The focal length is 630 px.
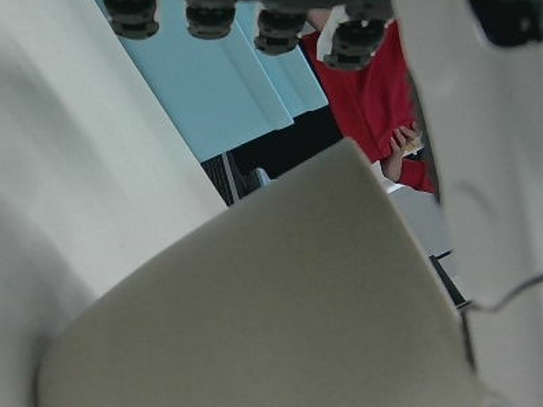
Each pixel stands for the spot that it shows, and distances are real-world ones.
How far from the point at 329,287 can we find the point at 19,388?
0.090 m

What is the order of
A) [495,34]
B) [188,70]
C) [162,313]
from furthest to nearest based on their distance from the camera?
[188,70], [162,313], [495,34]

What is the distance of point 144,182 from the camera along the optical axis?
0.358 meters

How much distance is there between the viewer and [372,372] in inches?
5.05

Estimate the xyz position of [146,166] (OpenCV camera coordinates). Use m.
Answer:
(-0.076, -0.022, 0.379)

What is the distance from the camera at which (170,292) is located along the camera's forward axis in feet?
0.478

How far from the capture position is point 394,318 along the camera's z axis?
0.127 m

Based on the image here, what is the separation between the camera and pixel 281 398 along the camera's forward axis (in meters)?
0.133

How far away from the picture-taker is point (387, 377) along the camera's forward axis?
0.420 ft

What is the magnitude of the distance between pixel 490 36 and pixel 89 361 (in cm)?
12.0

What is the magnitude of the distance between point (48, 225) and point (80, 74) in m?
0.148

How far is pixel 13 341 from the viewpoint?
169 millimetres

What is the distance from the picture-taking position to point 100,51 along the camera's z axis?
0.414 meters

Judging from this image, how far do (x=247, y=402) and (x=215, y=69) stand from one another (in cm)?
41.6

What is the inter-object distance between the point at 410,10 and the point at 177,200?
1.123ft

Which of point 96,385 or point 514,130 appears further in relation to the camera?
point 96,385

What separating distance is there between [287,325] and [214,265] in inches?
0.86

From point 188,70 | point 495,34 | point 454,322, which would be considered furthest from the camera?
point 188,70

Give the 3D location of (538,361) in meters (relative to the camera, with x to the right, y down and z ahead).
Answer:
(0.035, 0.020, 0.088)

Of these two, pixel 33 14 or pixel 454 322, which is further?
pixel 33 14

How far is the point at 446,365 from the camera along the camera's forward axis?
126 mm

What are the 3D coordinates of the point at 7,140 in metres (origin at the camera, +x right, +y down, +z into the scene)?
(-0.095, -0.022, 0.220)

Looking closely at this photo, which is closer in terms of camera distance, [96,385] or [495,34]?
[495,34]
